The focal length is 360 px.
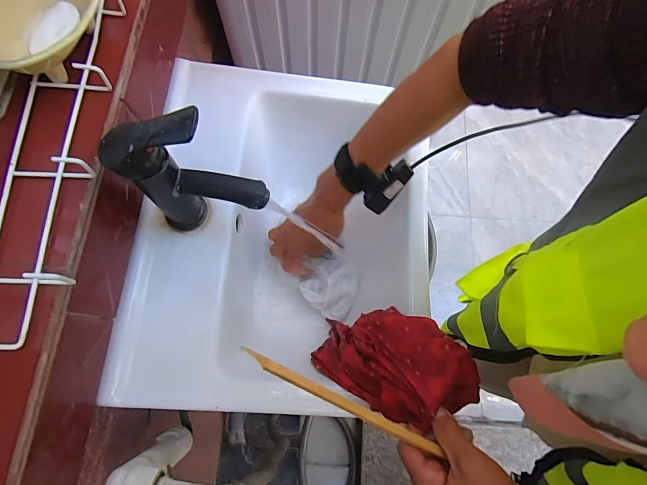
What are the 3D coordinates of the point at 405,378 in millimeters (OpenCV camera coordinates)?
(79, 131, 345)

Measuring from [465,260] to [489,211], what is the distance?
21.8 cm

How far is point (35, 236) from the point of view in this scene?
29.4 centimetres

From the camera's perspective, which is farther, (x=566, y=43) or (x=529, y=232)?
(x=529, y=232)

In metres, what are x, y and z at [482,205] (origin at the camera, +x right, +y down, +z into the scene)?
(0.576, -0.135, 1.292)

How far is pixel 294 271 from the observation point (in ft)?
1.643

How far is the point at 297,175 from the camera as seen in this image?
1.750 feet

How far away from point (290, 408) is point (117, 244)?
0.247 meters

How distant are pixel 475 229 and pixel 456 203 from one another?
4.59 inches

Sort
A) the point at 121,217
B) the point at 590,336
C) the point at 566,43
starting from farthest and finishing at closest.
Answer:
the point at 121,217 > the point at 590,336 > the point at 566,43

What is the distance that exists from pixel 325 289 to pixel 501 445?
884mm

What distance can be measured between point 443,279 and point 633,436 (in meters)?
1.016

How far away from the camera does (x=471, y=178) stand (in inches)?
52.18

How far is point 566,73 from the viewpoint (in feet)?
0.745

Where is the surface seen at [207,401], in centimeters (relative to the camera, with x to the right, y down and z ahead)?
(-12.0, 16.4, 36.8)

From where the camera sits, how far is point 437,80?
1.044 feet

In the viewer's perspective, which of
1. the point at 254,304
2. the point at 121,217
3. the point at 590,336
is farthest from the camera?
the point at 254,304

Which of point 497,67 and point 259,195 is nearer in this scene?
point 497,67

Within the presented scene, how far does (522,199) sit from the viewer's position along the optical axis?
1302mm

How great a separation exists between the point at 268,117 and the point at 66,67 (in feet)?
0.763

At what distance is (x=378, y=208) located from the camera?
0.446 meters

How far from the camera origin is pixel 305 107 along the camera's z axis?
1.626 ft

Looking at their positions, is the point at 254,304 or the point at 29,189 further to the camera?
the point at 254,304
